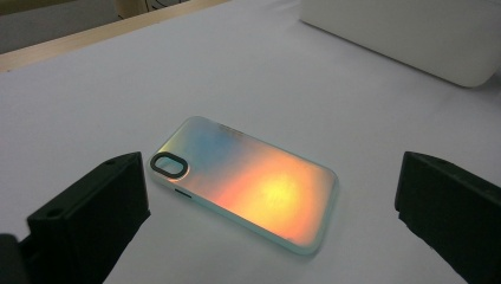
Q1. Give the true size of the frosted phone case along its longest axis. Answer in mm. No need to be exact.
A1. 149 mm.

